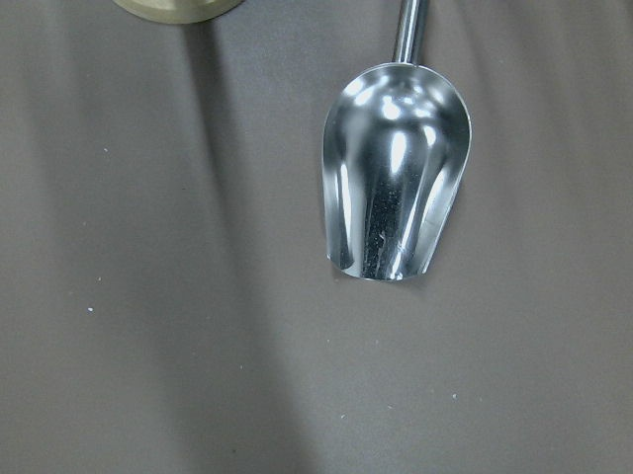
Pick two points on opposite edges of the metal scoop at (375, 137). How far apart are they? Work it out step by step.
True span ≈ 9.7 cm
Endpoints: (324, 133), (469, 146)
Span in pixels = √((469 − 324)² + (146 − 133)²) = 146 px
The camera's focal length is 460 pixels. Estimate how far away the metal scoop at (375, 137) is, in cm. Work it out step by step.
Depth = focal length × true span / span in pixels = 460 × 9.7 / 146 = 30.6 cm
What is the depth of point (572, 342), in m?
0.336
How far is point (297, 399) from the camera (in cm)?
33.7
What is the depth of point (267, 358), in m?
0.338
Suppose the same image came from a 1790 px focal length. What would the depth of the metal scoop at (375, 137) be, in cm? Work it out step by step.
Depth = focal length × true span / span in pixels = 1790 × 9.7 / 146 = 118.9 cm
